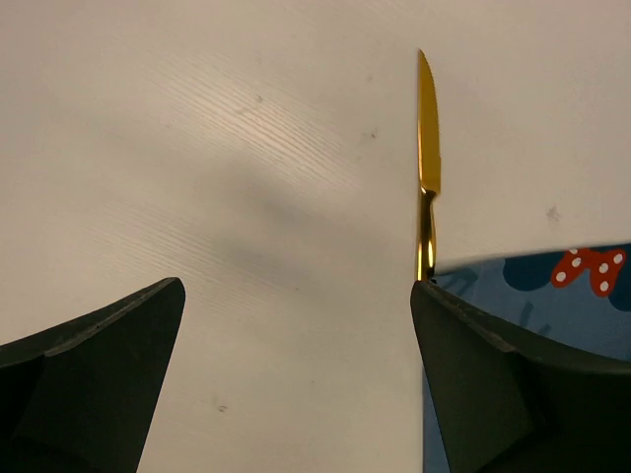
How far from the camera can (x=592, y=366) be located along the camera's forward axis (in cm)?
6.5

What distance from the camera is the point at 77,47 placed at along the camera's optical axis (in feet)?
0.887

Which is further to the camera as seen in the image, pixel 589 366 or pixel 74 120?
pixel 74 120

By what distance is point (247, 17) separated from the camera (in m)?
0.283

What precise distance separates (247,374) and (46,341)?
277 millimetres

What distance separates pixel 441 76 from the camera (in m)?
0.314

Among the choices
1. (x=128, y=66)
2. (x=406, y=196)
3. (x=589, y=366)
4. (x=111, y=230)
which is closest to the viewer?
(x=589, y=366)

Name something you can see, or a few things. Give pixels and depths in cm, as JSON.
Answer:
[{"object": "knife", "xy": [427, 168], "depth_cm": 32.8}]

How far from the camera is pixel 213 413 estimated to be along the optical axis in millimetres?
346

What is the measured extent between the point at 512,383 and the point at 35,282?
340mm

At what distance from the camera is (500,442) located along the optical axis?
0.081m

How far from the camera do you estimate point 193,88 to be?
0.288 metres

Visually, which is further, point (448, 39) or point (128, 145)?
point (448, 39)

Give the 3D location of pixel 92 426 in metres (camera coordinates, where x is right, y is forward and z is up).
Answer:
(-0.050, 0.088, -0.042)

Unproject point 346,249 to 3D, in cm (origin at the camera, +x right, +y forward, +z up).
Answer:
(3.0, 33.3, -0.6)

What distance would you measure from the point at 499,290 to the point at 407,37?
0.239 metres

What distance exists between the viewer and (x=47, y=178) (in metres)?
0.285

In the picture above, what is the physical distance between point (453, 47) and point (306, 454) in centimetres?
38.8
